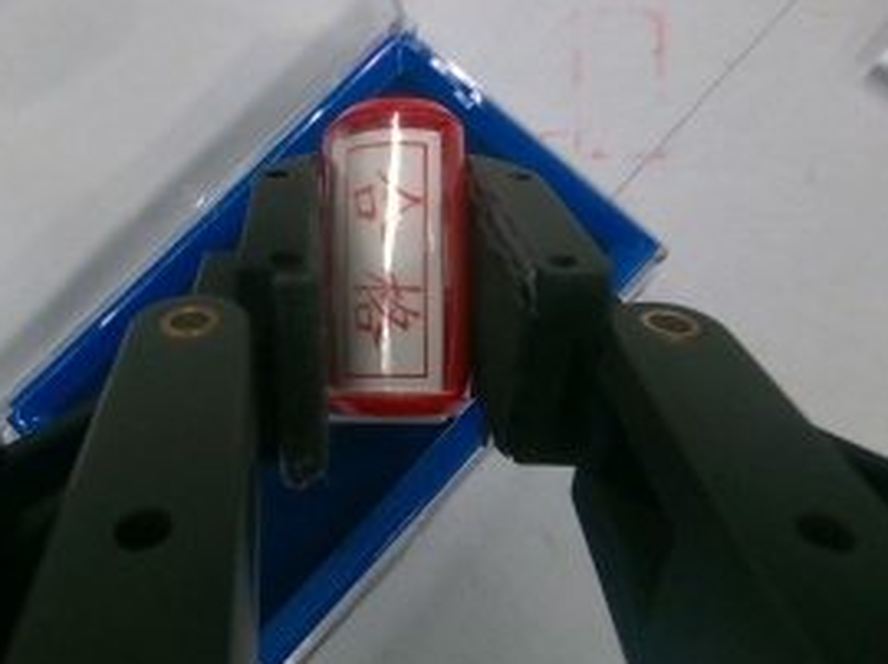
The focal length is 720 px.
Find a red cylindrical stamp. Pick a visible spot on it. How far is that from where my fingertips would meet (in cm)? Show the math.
Where the fingertips would meet: pixel (373, 255), depth ≈ 10.8 cm
Red cylindrical stamp: pixel (393, 146), depth ≈ 10.6 cm
Ahead = object depth − fingertip depth = 10.6 − 10.8 = -0.2 cm
Right of the fingertips ≈ 0.3 cm
Down from the fingertips ≈ -1.6 cm
Total distance = √(ahead² + right² + down²) = √((-0.2)² + 0.3² + (-1.6)²) = 1.6 cm
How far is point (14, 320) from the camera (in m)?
0.18
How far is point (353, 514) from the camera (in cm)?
15.6
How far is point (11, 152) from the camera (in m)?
0.19
